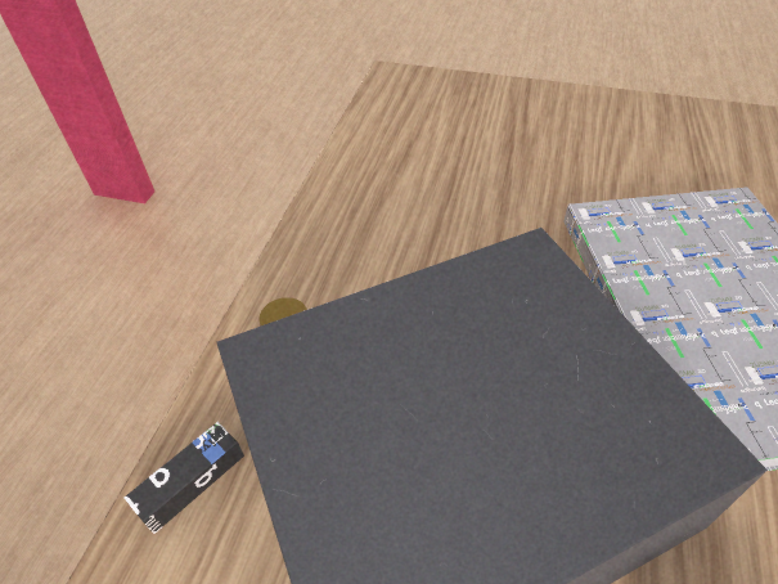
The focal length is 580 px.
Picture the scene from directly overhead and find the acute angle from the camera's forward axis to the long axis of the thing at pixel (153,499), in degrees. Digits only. 45
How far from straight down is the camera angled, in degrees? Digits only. 41
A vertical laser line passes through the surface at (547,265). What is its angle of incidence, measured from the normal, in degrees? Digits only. 0
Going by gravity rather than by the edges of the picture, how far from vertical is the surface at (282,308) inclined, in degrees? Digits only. 90
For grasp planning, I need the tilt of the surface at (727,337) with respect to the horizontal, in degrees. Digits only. 0
